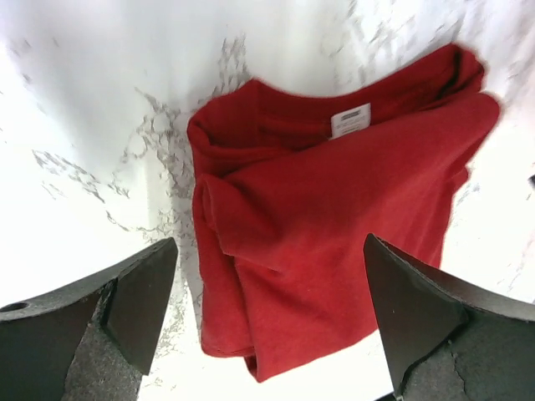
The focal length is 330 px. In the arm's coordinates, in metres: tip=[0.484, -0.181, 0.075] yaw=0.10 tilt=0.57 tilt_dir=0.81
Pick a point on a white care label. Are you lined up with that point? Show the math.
White care label: at (352, 120)
Where the gripper would land: (266, 240)
Gap right in the image ~ 0.081 m
Gap up in the image ~ 0.033 m
Image right, in the arm's axes = (cos(yaw), sin(yaw)) = (cos(0.10), sin(0.10)) = (0.995, 0.100)
Image up, in the arm's axes = (-sin(yaw), cos(yaw)) = (-0.100, 0.995)
Move = gap right * image right + gap up * image up = 0.081 * (0.995, 0.100) + 0.033 * (-0.100, 0.995) = (0.077, 0.041) m
Target = tip + move = (0.484, -0.181) + (0.077, 0.041) = (0.561, -0.140) m
Distance to move = sqrt(0.077**2 + 0.041**2) = 0.087 m
Lined up (within 0.02 m)? 0.087 >= 0.02, so no
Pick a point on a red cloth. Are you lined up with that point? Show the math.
Red cloth: at (288, 200)
Where the gripper would land: (266, 240)
Gap right in the image ~ 0.017 m
Gap up in the image ~ 0.012 m
Image right, in the arm's axes = (cos(yaw), sin(yaw)) = (cos(0.10), sin(0.10)) = (0.995, 0.100)
Image up, in the arm's axes = (-sin(yaw), cos(yaw)) = (-0.100, 0.995)
Move = gap right * image right + gap up * image up = 0.017 * (0.995, 0.100) + 0.012 * (-0.100, 0.995) = (0.016, 0.014) m
Target = tip + move = (0.484, -0.181) + (0.016, 0.014) = (0.500, -0.167) m
Distance to move = sqrt(0.016**2 + 0.014**2) = 0.021 m
Lined up (within 0.02 m)? 0.021 >= 0.02, so no
